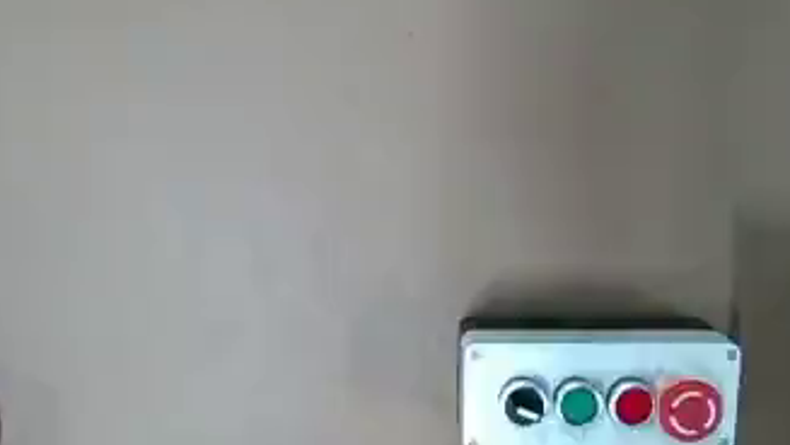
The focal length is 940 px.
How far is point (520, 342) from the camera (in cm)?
58.4
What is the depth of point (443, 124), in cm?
61.4
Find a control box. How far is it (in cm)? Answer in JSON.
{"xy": [539, 390], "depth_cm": 57.4}
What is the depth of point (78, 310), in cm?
63.9
